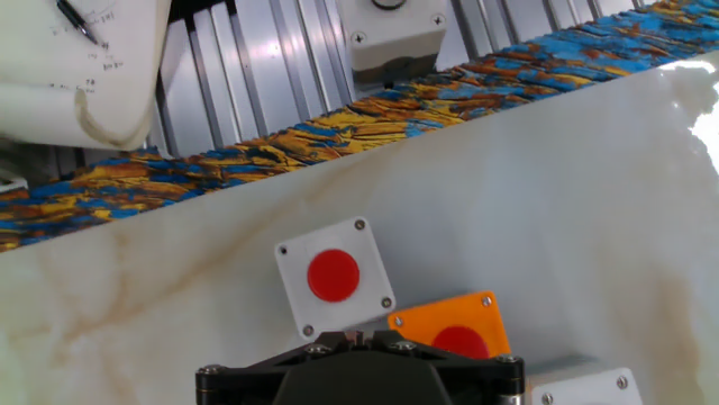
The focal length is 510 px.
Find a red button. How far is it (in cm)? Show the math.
Pixel: (333, 273)
Edges: (333, 250), (333, 302)
Apparent span = 302 - 250 = 52 px
True span: about 3.4 cm
Depth = focal length * true span / apparent span = 510 * 3.4 / 52 = 33.3 cm
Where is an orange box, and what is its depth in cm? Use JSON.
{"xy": [455, 324], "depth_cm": 35.9}
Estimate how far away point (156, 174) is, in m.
0.442
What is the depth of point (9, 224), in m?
0.431
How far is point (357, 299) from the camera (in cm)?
35.9
